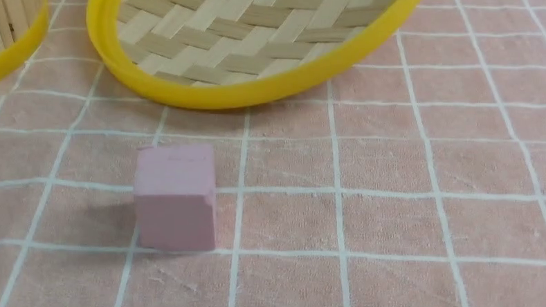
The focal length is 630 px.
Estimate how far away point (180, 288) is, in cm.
27.3
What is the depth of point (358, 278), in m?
0.273
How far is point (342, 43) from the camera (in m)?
0.342
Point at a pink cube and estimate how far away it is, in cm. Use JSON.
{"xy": [176, 167], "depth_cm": 27.7}
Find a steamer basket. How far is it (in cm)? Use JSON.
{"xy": [234, 17], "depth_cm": 41.6}
